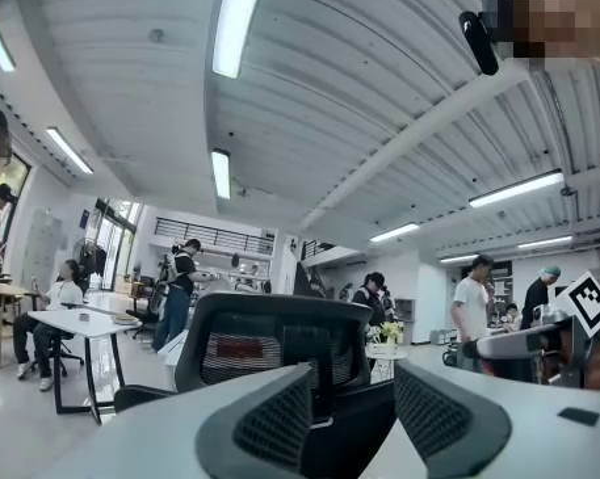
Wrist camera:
Prompt: Compared to point (424, 160), how much farther from the lens is point (284, 160)?
A: 2.2 ft B: 1.1 ft C: 0.6 ft
Response: A

Prompt: Compared to point (520, 172), how much farther from the lens is point (315, 221)?
A: 2.2 ft B: 4.5 ft C: 18.2 ft D: 9.0 ft
Response: D

Prompt: Compared to point (248, 96), how much farther from the lens is point (204, 163)?
A: 4.0 ft B: 2.6 ft C: 6.2 ft
Response: A

Prompt: If I drew a straight line from point (284, 160) to point (204, 163), how long would it be?
A: 4.3 ft B: 2.3 ft
Response: A

